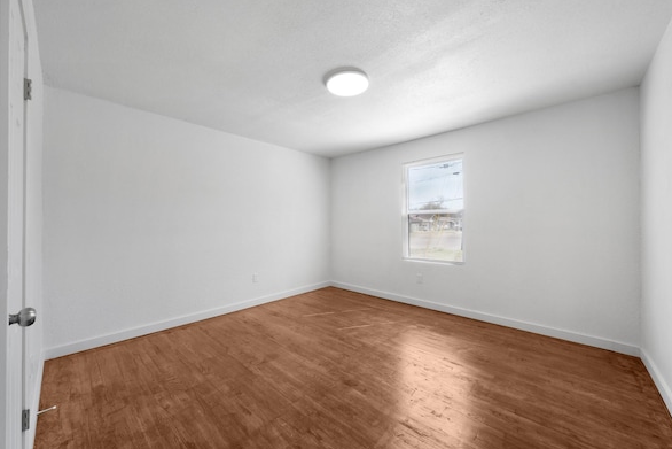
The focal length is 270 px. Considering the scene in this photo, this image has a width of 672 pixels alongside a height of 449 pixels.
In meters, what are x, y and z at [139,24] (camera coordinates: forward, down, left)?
(1.82, -1.34, 1.33)

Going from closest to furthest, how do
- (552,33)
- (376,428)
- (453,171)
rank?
(376,428), (552,33), (453,171)

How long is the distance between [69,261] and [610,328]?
5.42 meters

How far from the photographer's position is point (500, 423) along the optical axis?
178 centimetres

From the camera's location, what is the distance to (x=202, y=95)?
2.80m

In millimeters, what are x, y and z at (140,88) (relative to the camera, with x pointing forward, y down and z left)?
(2630, -1319, 1922)

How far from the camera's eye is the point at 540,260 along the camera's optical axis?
10.7ft

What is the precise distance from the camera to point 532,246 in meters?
3.31

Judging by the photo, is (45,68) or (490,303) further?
(490,303)

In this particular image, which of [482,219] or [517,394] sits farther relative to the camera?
[482,219]

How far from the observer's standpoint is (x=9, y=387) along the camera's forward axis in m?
0.82

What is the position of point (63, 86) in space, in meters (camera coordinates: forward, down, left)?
(2.55, -1.32, 2.62)

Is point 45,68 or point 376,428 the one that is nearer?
point 376,428

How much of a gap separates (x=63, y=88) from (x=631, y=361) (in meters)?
5.94

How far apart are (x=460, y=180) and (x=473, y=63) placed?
6.10ft

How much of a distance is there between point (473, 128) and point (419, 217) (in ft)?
4.70

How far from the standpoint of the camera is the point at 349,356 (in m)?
2.61

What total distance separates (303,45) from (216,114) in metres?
1.68

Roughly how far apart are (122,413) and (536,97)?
453cm

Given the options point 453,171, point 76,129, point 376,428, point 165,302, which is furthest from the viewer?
point 453,171

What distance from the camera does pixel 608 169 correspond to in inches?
114

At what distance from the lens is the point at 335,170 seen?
5475mm

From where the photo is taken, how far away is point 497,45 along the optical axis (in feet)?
6.98
